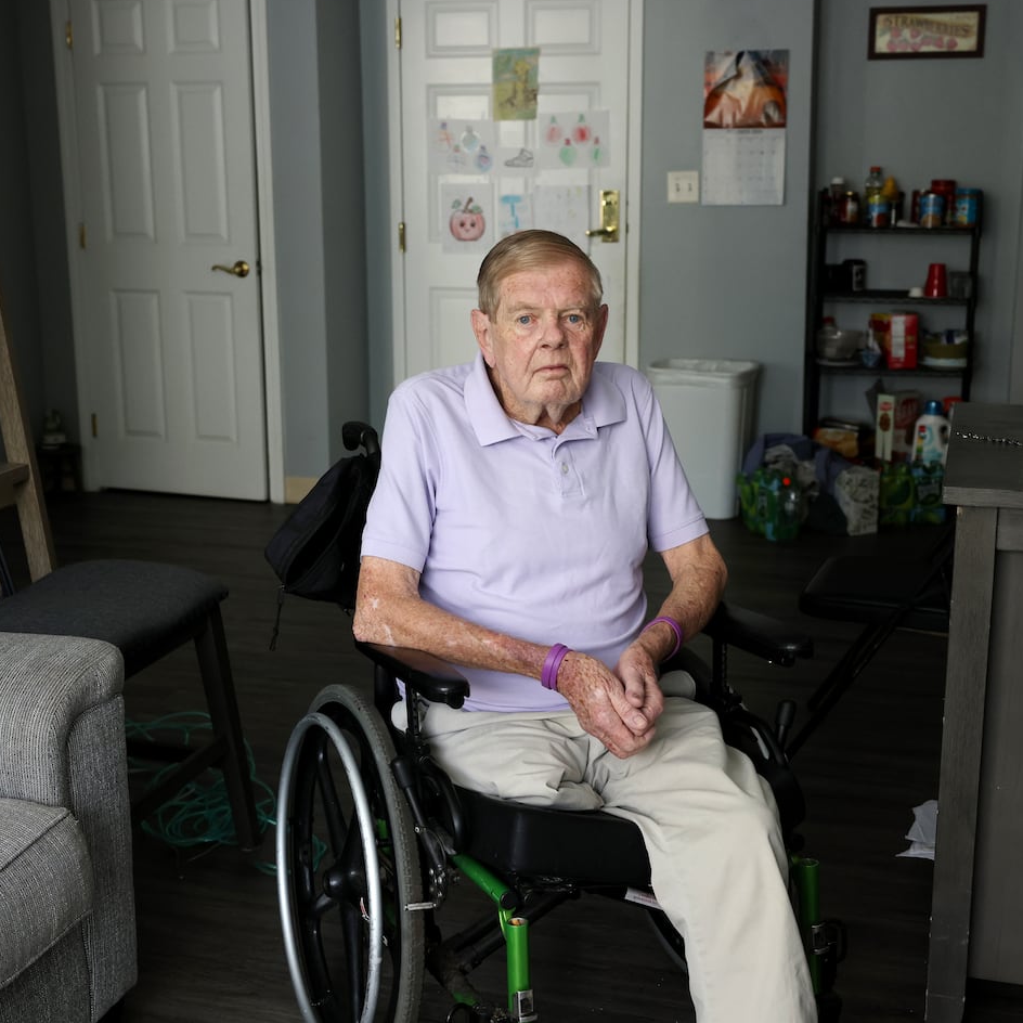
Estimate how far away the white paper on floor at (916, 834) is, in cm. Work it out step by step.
Edges: (928, 800), (923, 859)
Real span ≈ 12.0 cm
Span in the image = sqrt((928 - 923)^2 + (859 - 800)^2) = 59 px
Focal length ≈ 1440 px
Depth = focal length * real span / span in the image = 1440 * 12.0 / 59 = 292.9 cm
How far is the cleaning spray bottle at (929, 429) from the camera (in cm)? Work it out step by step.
Edges: (936, 400), (927, 466)
Real span ≈ 25.8 cm
Span in the image = sqrt((936 - 927)^2 + (466 - 400)^2) = 67 px
Depth = focal length * real span / span in the image = 1440 * 25.8 / 67 = 554.5 cm
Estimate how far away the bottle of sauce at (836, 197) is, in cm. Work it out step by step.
Edges: (837, 176), (833, 222)
Real span ≈ 18.0 cm
Span in the image = sqrt((837 - 833)^2 + (222 - 176)^2) = 46 px
Depth = focal length * real span / span in the image = 1440 * 18.0 / 46 = 563.5 cm
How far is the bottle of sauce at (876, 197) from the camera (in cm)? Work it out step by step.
Edges: (874, 165), (879, 228)
Real span ≈ 24.2 cm
Span in the image = sqrt((879 - 874)^2 + (228 - 165)^2) = 63 px
Depth = focal length * real span / span in the image = 1440 * 24.2 / 63 = 553.1 cm
